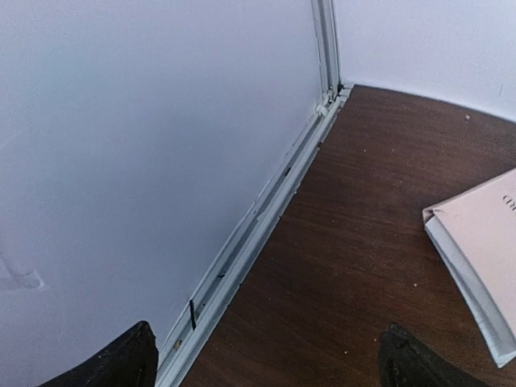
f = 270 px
**Check: the book at (470, 227) lies to the left of the end effector?**
No

**How far must you still advance to be level with the book at (470, 227)? Tell me briefly.**
Around 105 millimeters forward.

